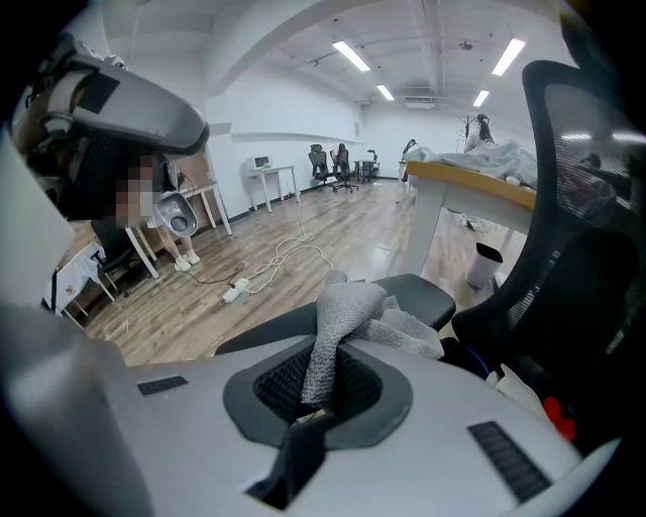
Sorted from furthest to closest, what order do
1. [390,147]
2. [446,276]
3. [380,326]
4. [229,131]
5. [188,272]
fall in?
[390,147]
[229,131]
[188,272]
[446,276]
[380,326]

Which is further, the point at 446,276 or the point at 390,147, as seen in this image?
the point at 390,147

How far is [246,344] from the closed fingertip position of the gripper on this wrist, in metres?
0.065

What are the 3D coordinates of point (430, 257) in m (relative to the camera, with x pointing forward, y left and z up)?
(1.214, -0.949, 0.022)

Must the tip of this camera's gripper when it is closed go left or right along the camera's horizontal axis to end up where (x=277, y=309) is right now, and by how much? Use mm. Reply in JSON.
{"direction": "left", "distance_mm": 301}

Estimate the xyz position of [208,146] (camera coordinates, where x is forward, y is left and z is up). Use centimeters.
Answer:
(167.4, 180.6, 175.7)

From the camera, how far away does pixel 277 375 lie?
6.4 cm

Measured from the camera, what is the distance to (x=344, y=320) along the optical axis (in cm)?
10.2

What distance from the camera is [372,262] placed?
4.106 feet

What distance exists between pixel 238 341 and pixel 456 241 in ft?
6.761

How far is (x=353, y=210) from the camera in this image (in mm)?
2381

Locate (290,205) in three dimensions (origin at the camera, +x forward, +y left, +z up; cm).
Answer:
(290.1, 70.3, 110.0)

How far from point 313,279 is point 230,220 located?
2.227 meters

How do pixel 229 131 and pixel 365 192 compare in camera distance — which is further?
pixel 365 192

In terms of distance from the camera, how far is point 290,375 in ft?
0.239

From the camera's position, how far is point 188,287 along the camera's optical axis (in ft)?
3.648

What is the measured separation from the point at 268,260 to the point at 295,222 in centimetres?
90.9

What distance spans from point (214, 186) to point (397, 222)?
2.403 metres

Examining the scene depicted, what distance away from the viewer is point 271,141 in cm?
252.9

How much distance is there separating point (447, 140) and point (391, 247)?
15.982 ft

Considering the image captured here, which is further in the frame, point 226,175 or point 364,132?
point 364,132

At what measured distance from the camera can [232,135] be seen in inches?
75.92

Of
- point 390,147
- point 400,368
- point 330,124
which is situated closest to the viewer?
point 400,368

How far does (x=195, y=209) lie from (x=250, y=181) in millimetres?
1131

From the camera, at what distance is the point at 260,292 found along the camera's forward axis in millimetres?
1049

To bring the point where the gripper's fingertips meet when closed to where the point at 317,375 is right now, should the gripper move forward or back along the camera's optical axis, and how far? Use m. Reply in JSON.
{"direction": "back", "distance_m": 0.021}

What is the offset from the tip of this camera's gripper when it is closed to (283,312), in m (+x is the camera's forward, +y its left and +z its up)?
(0.794, 0.255, -0.271)
